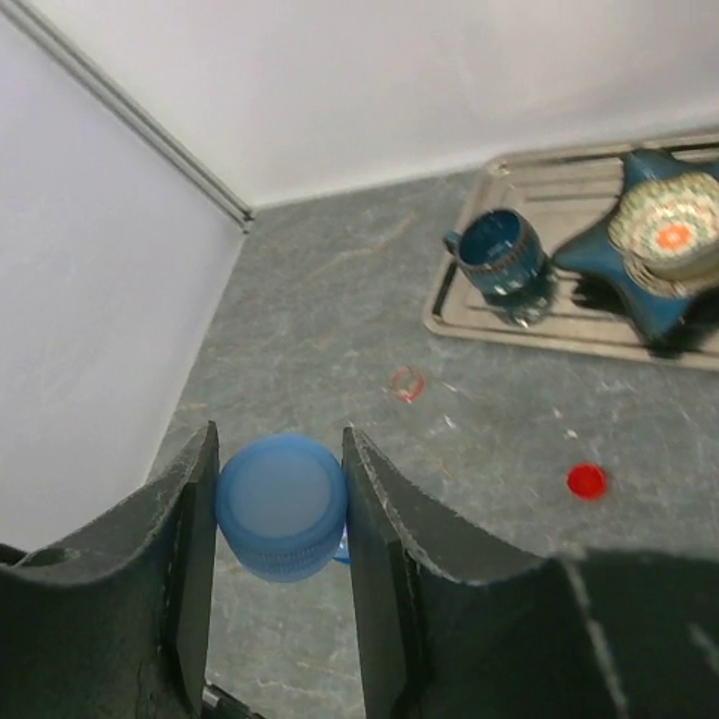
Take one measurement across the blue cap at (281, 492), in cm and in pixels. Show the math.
True size ≈ 3.3 cm
Edges: (281, 435), (281, 581)
Size in the image = 581 − 435 = 146 px
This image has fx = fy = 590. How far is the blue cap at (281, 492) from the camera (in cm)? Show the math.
Distance from the camera = focal length × true size ÷ size in the image = 590 × 3.3 ÷ 146 = 13.3 cm
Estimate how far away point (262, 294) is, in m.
0.939
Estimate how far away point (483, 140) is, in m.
0.760
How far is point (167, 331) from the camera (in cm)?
101.5
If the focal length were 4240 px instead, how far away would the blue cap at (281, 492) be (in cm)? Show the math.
Distance from the camera = focal length × true size ÷ size in the image = 4240 × 3.3 ÷ 146 = 95.8 cm
